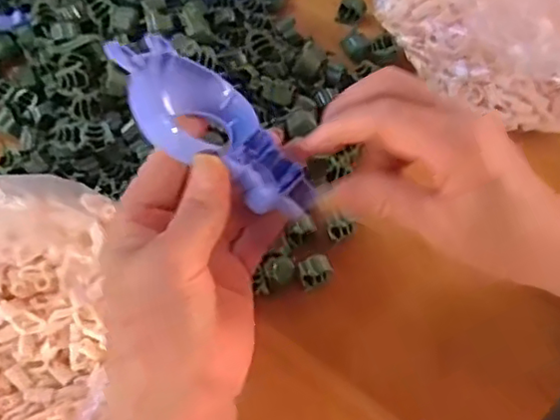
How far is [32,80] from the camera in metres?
0.425

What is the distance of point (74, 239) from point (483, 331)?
0.220 metres

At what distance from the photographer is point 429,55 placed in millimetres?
375

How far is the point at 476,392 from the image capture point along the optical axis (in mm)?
300

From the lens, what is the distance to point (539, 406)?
0.969ft

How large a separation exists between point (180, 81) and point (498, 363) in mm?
218

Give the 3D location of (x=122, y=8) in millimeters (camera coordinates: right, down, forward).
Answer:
(-96, -128, 422)

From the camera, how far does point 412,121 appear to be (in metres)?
0.243

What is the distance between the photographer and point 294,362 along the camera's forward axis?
0.321m

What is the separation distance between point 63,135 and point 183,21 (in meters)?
0.105

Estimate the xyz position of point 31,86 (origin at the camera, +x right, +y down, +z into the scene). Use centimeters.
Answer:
(-15.3, -7.6, 42.1)

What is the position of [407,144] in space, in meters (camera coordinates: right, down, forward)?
(0.055, -0.027, 0.245)

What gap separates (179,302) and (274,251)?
11.1 centimetres

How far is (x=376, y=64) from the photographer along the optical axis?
1.303 feet

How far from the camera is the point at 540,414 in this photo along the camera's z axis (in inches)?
11.58

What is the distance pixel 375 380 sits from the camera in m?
0.312
